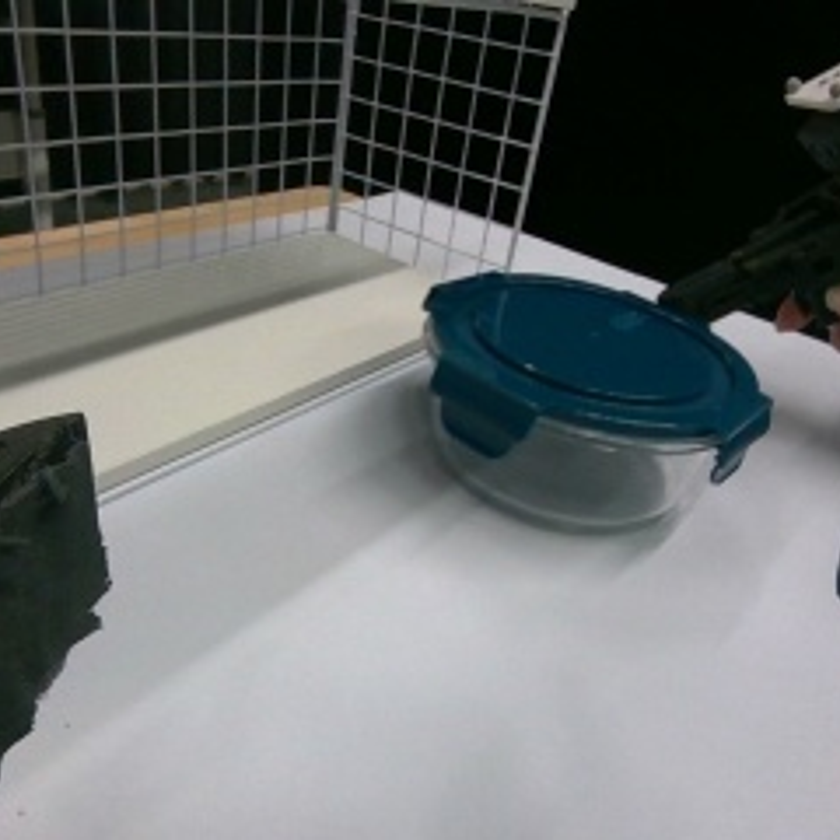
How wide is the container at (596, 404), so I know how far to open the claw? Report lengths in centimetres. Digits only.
14.2
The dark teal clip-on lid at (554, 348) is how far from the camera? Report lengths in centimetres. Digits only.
32.9
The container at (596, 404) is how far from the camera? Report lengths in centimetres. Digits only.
29.6
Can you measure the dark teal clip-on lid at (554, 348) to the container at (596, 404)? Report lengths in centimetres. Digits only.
4.2
